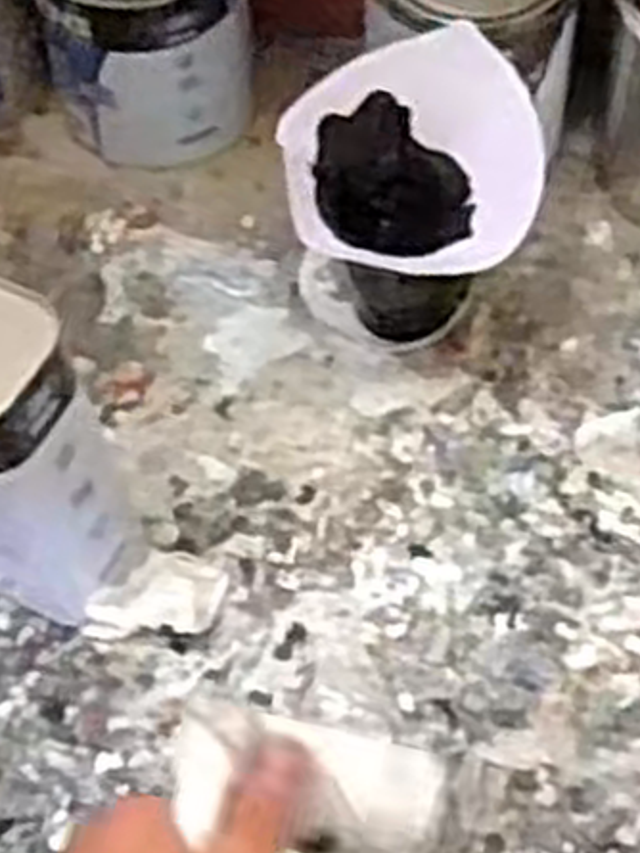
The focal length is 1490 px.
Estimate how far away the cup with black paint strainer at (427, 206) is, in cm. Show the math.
Opposite edges: (417, 35), (415, 349)
True size: about 15.3 cm
Size in pixels = sqrt((417 - 415)^2 + (349 - 35)^2) = 314 px
Depth = focal length * true size / size in pixels = 1490 * 15.3 / 314 = 72.6 cm
